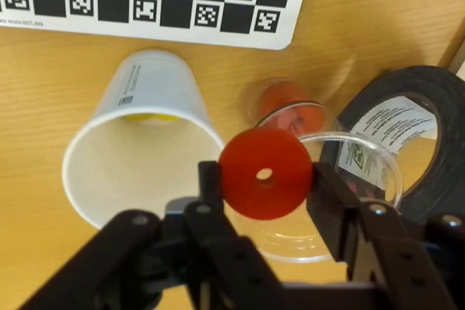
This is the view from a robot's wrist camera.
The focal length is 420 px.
What's the depth of the white cup at 137,150 in this frame? -> 29.9 centimeters
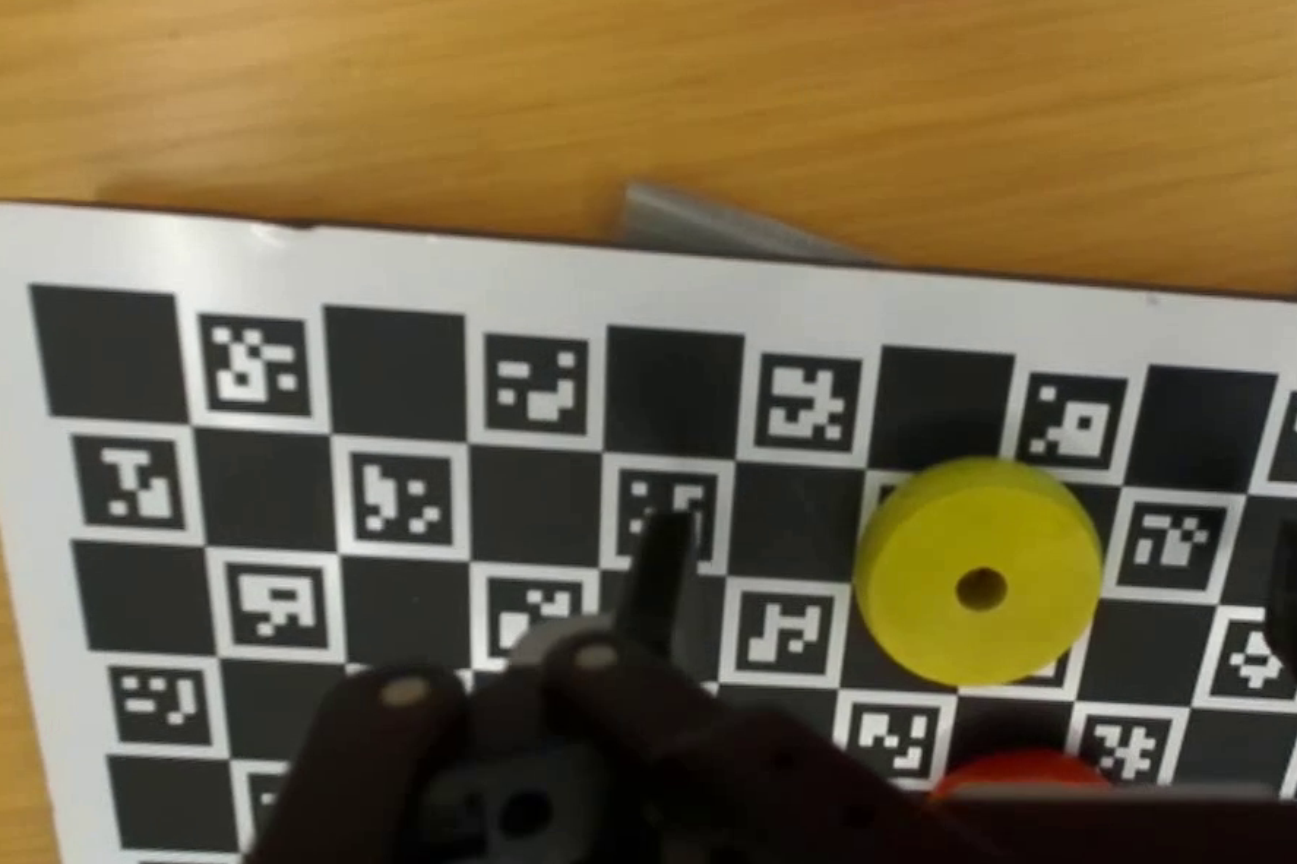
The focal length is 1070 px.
What's the depth of the yellow circle at 978,547 in this frame? -> 15.8 centimeters
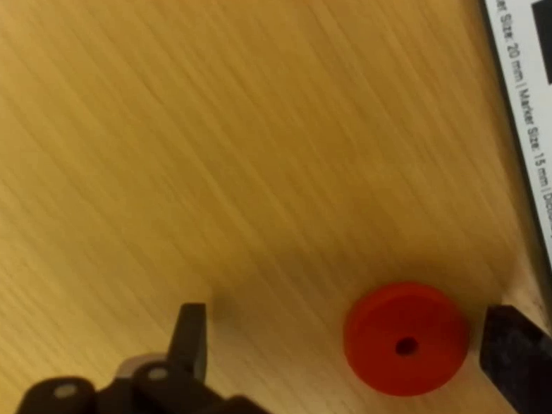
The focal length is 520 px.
What's the depth of the orange disc at 405,326 in this frame? -> 15.5 centimeters
